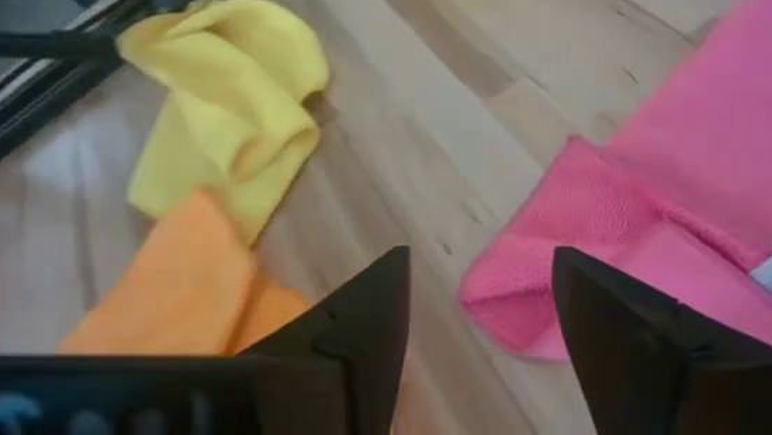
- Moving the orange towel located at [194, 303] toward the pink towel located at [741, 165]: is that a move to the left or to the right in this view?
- right
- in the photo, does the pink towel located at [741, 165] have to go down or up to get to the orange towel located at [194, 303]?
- down
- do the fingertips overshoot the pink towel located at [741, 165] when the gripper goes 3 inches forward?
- no
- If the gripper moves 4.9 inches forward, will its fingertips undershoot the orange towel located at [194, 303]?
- yes
